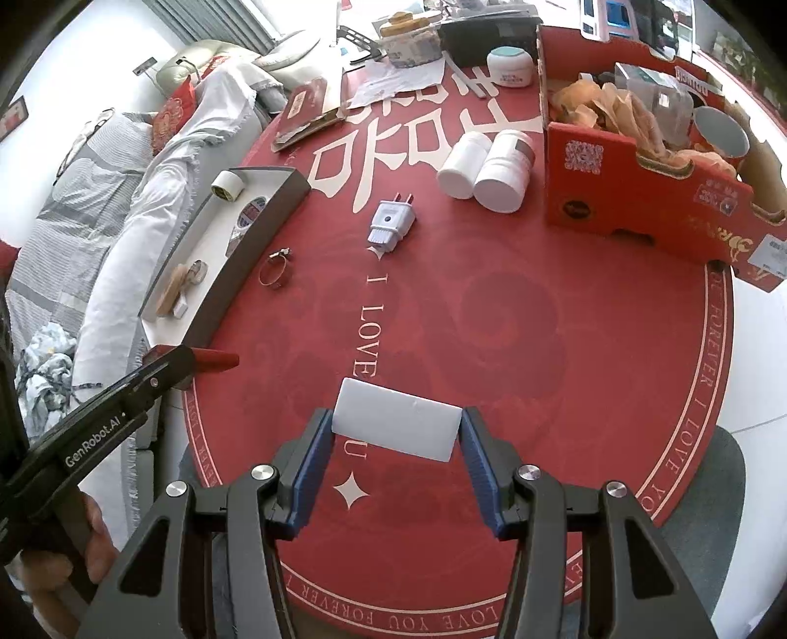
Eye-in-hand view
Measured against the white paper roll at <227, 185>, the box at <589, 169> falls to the right in the image.
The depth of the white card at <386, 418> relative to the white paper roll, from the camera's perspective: closer.
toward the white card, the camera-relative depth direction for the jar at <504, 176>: closer
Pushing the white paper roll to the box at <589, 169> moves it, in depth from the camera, closer
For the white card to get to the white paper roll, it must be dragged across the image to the left.
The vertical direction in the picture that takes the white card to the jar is up.
